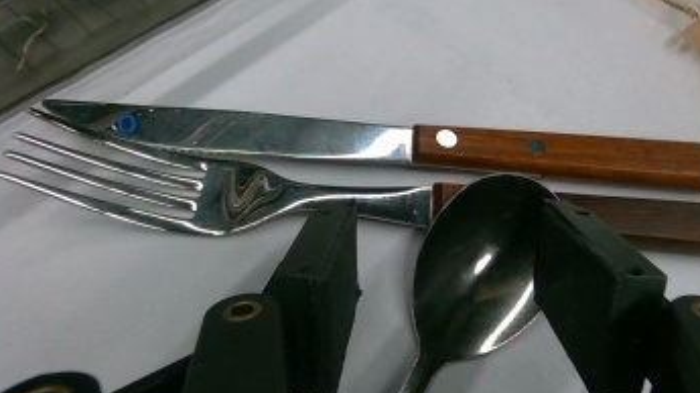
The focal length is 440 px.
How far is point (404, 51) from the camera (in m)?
0.158
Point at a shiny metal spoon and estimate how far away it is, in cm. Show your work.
Position in the image: (473, 306)
Edge pixels: (414, 304), (520, 331)
Size in the image = √((520 - 414)² + (331 - 304)²) = 109 px
Real size ≈ 2.7 cm
Depth = focal length × real size / size in the image = 440 × 2.7 / 109 = 10.9 cm
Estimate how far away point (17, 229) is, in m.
0.116
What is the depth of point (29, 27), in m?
0.119
